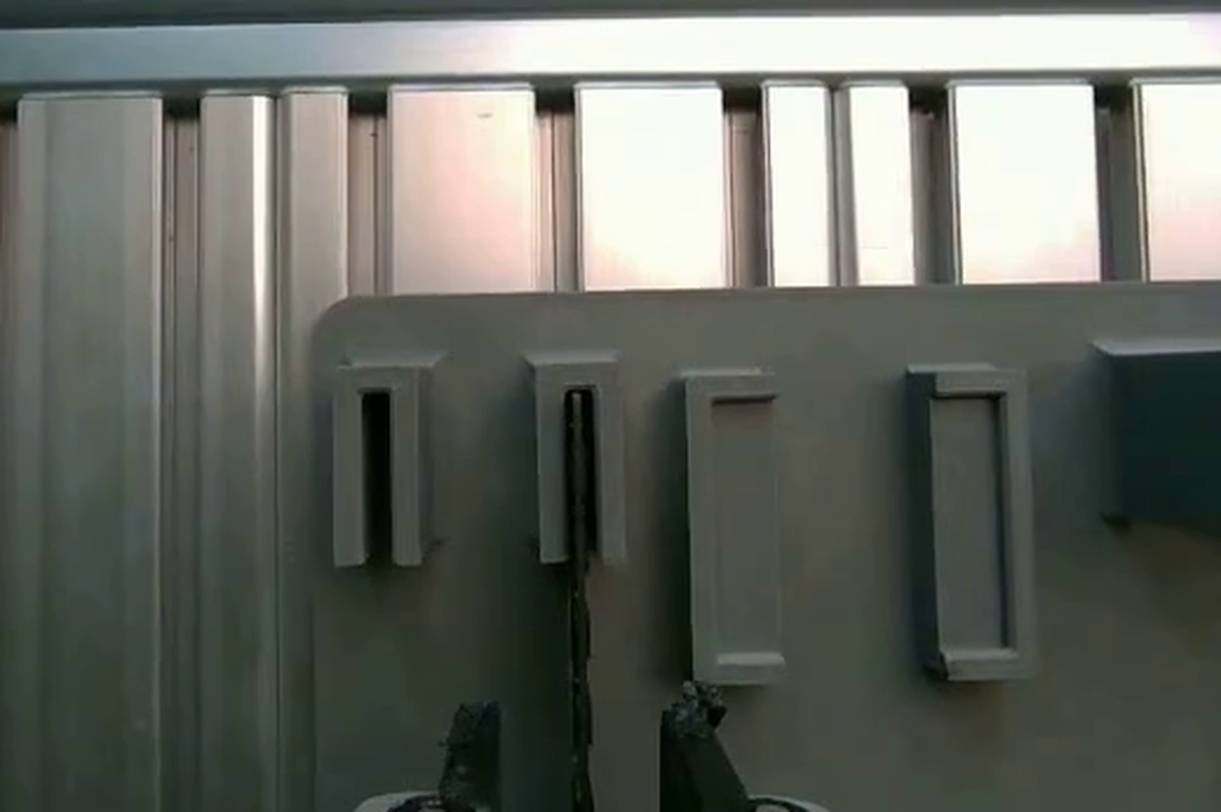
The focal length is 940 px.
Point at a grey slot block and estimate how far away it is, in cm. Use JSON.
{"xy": [729, 404], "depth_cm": 17.8}
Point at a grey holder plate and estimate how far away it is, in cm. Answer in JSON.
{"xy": [879, 489], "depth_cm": 18.6}
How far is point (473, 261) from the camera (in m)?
0.193
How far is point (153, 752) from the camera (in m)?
0.189
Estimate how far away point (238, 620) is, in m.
0.190
